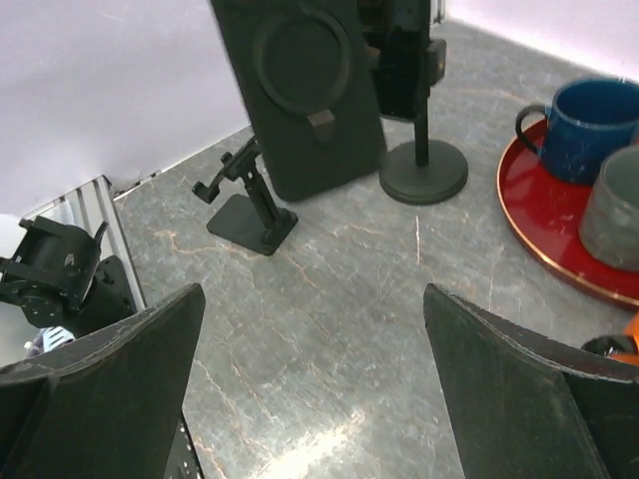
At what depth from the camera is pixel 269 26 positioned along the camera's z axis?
0.199m

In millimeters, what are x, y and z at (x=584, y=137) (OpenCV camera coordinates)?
(271, -105, 393)

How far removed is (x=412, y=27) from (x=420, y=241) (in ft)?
0.728

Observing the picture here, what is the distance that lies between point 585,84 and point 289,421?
0.474m

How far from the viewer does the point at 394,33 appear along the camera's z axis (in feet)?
1.123

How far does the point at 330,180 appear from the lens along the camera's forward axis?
0.237m

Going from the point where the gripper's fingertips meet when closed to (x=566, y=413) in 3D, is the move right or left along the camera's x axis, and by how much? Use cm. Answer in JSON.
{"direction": "right", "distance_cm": 4.4}

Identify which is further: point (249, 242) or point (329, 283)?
point (249, 242)

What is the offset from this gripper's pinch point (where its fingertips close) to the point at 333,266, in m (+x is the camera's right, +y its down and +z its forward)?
(0.021, 0.010, 0.305)

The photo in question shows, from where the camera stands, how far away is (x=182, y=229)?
54.6 cm

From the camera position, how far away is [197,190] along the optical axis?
0.446 metres

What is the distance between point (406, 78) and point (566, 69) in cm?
38.4

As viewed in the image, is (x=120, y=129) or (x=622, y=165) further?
(x=120, y=129)

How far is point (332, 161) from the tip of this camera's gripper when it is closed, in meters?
0.109

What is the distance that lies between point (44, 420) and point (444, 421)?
1.091 ft

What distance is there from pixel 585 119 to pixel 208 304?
48.9cm

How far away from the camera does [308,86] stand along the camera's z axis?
0.214m

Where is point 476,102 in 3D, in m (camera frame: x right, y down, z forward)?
(0.238, -0.207, 0.580)

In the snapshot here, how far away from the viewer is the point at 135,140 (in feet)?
2.175

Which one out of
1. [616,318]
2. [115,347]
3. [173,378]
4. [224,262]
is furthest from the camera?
[224,262]

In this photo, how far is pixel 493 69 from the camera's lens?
0.620 meters

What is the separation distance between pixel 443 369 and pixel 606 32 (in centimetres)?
66.1

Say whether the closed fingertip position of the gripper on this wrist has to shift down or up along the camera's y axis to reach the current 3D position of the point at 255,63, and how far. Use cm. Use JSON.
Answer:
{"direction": "up", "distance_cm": 11.3}

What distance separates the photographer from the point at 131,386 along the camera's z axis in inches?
3.66

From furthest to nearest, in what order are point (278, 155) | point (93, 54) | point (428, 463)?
point (93, 54), point (428, 463), point (278, 155)

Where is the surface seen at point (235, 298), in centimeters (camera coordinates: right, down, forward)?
(-9.6, 6.8, 45.5)

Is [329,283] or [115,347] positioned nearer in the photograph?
[115,347]
